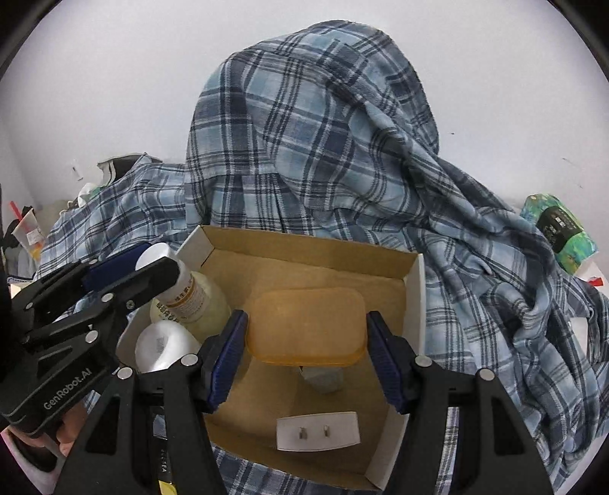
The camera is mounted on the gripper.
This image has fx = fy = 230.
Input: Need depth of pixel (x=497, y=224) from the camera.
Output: Pixel (x=497, y=224) lies at roughly 17.0cm from the camera.
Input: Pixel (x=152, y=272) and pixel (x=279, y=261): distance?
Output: Going straight from pixel (x=152, y=272) to pixel (x=279, y=261) covers 15.2cm.
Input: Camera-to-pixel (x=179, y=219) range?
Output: Seen from the camera, pixel (x=179, y=219) lies at a depth of 29.4cm.
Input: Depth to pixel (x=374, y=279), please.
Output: The estimated depth of pixel (x=374, y=279) from the camera is 22.0cm.
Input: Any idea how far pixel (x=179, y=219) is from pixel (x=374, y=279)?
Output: The 3D distance between pixel (x=179, y=219) and pixel (x=374, y=279) comes to 26.6cm.
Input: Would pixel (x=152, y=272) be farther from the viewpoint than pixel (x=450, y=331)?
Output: no
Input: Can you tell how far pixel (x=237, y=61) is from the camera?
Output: The distance from the camera to pixel (x=237, y=61) comes out to 14.6cm.
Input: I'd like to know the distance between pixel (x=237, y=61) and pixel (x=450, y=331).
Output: distance from pixel (x=237, y=61) to pixel (x=450, y=331) is roughly 29.6cm
